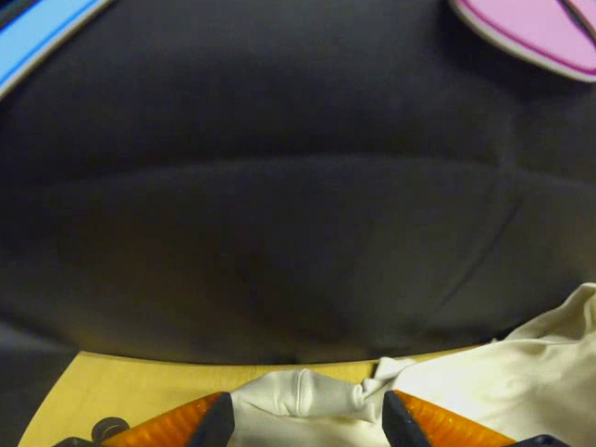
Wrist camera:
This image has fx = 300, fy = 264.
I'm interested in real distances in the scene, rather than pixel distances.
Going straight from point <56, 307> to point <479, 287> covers 0.370 m.
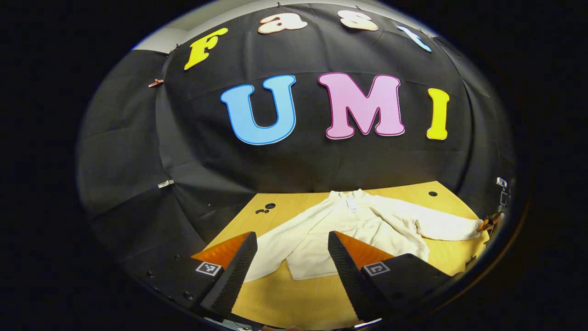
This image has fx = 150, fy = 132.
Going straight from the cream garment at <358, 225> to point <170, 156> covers 0.959 m.
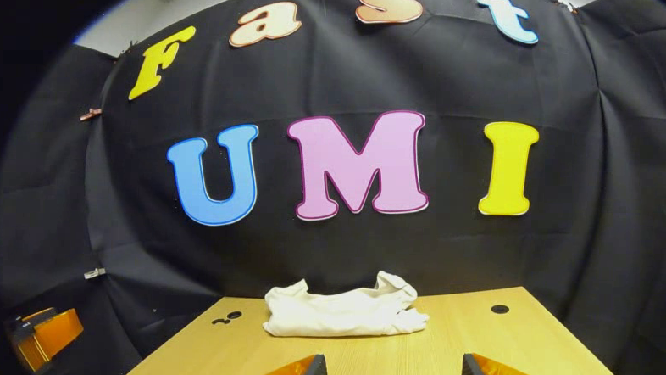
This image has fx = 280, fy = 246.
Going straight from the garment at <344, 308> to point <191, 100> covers 0.887 m.
